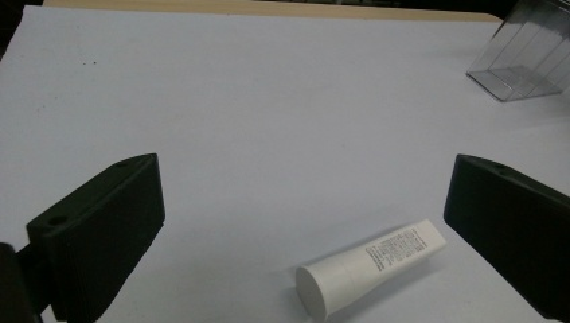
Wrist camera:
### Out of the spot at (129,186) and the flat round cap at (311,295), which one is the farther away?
the flat round cap at (311,295)

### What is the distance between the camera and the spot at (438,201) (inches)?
I'd say 8.6 in.

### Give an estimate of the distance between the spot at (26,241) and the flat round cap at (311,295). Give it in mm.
The distance is about 148 mm.

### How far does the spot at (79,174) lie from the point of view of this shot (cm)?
17.9 cm from the camera.

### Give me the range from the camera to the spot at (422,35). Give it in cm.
Looks like 42.6 cm.

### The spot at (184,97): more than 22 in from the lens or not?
no

